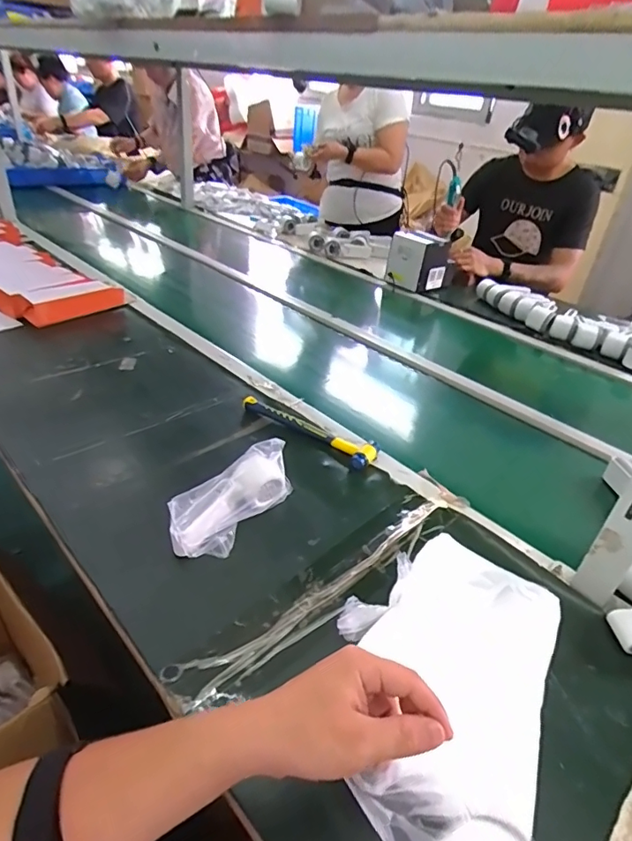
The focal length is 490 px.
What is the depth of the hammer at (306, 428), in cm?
78.9
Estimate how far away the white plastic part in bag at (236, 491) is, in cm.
60.6
